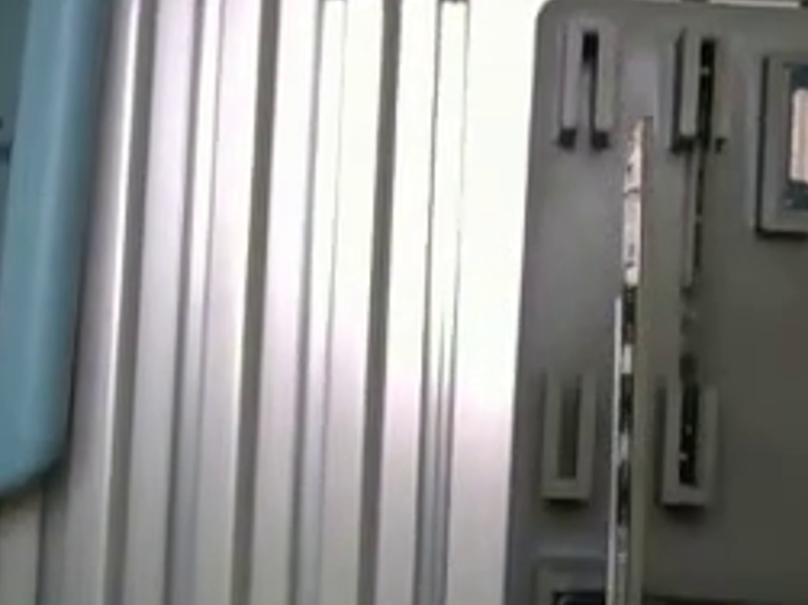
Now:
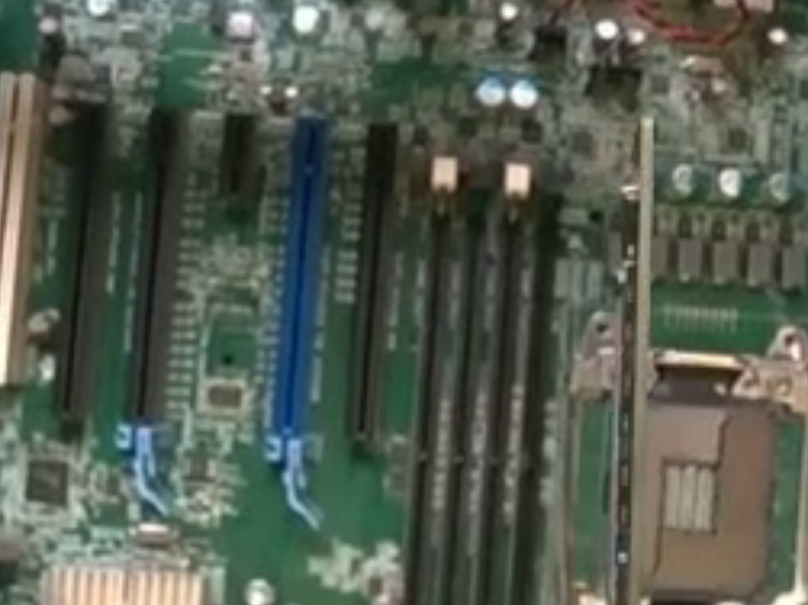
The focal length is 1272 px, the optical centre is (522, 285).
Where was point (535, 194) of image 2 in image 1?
out of view
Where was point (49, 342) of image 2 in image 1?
out of view
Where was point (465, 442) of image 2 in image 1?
out of view
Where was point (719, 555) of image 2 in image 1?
out of view
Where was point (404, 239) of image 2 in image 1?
out of view
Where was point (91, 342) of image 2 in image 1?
out of view
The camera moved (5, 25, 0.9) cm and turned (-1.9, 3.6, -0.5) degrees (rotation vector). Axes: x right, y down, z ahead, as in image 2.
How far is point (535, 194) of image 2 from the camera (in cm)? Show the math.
In image 1: out of view, so can't triangulate
Depth by eye ≈ 36.9 cm
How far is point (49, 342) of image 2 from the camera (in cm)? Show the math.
In image 1: out of view, so can't triangulate
Depth by eye ≈ 35.7 cm
